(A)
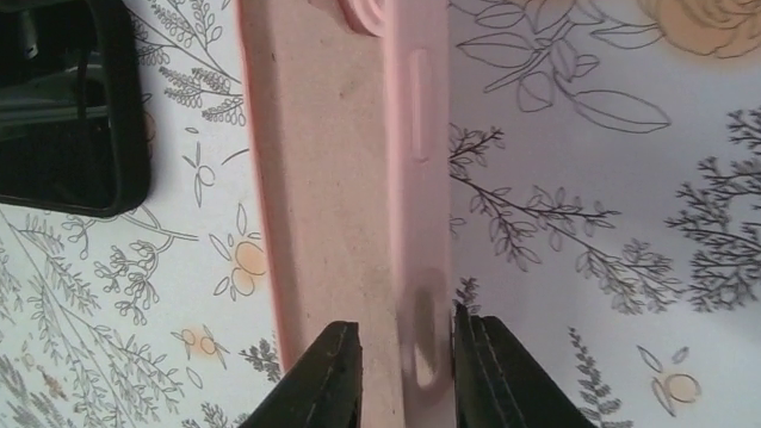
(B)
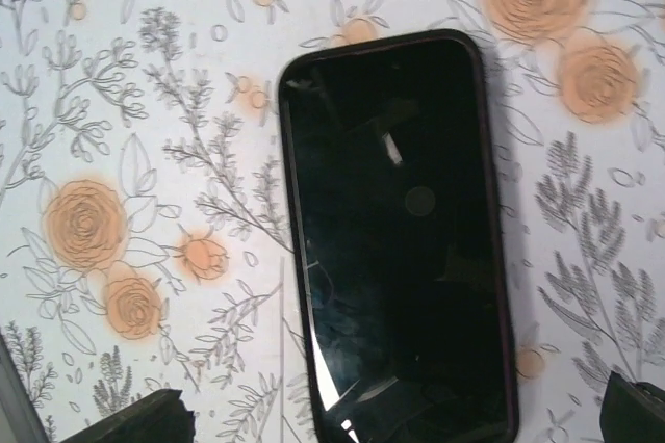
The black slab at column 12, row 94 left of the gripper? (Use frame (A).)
yes
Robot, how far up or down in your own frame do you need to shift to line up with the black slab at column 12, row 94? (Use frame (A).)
up by 17 mm
